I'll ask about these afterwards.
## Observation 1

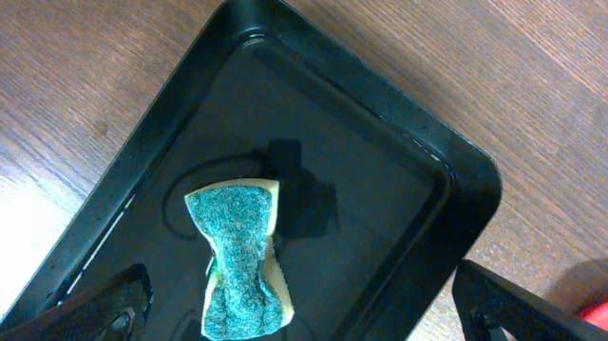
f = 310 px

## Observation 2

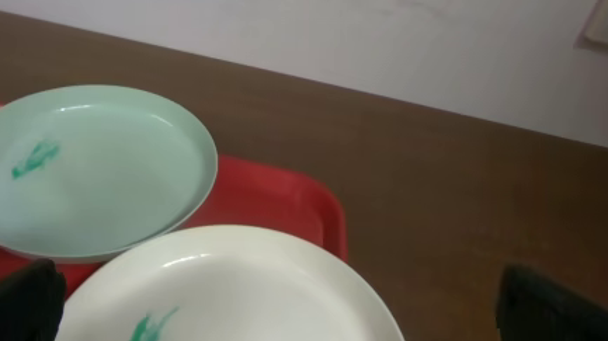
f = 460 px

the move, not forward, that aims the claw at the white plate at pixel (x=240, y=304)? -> 23mm left; 148mm down
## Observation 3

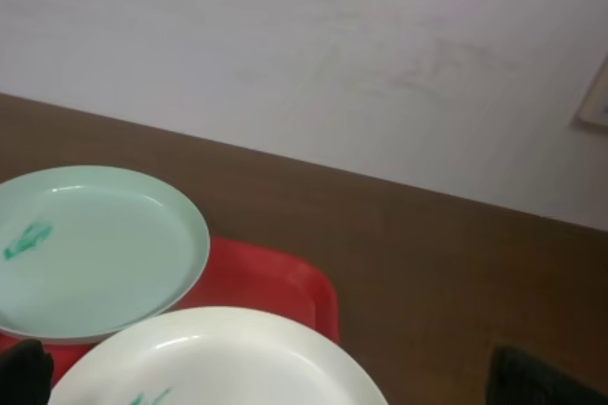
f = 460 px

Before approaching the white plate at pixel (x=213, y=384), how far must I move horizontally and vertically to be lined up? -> 32mm left; 148mm down
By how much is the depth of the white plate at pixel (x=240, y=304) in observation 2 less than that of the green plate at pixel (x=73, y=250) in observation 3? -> 84mm
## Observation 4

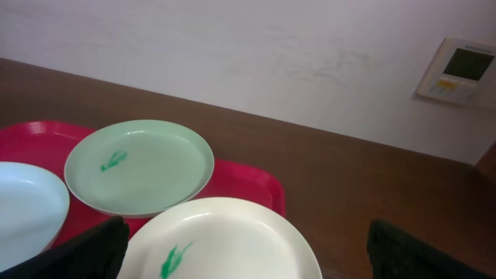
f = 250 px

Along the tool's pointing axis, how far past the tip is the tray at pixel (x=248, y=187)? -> 244mm
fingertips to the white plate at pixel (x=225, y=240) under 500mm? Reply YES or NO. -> YES
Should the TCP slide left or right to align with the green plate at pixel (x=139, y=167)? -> left
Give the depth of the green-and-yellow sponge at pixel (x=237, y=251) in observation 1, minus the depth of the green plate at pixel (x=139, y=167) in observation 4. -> -188mm
